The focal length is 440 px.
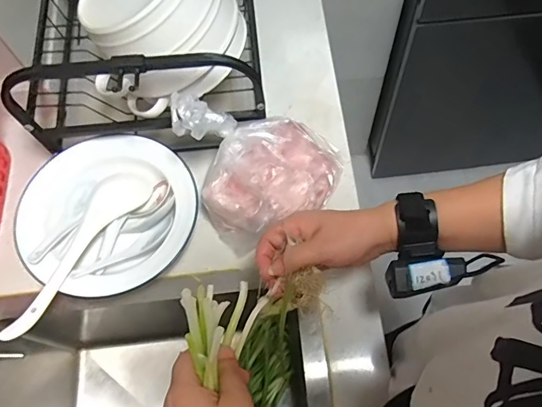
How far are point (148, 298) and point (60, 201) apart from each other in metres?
0.161

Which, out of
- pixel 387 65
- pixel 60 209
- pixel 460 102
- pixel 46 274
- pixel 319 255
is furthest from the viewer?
pixel 460 102

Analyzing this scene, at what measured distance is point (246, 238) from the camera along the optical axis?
49.3cm

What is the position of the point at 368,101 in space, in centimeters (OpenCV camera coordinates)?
(28.7, -29.8, 126.3)

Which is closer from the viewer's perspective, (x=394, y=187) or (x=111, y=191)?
(x=111, y=191)

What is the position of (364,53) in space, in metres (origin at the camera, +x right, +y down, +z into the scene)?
(0.233, -0.369, 1.076)

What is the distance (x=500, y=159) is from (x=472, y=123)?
18.7 cm

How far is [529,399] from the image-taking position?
20.2 cm

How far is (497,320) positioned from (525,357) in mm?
41

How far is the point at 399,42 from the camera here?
1080mm

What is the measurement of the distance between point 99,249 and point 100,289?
0.048m

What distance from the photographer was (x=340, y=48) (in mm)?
1070

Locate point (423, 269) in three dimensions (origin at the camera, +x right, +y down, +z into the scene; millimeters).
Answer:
(139, 60, 384)

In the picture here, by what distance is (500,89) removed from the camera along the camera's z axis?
1.303 m

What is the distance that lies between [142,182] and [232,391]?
300 millimetres

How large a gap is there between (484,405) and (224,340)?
0.704 feet

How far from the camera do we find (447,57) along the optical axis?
1.199 m

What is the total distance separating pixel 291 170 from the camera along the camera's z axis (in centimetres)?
51.0

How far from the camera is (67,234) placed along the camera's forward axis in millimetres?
511

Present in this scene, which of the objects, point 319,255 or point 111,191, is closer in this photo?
point 319,255

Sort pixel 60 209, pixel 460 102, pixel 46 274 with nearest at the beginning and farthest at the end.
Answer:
1. pixel 46 274
2. pixel 60 209
3. pixel 460 102

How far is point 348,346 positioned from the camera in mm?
487

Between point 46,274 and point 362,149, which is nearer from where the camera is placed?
point 46,274
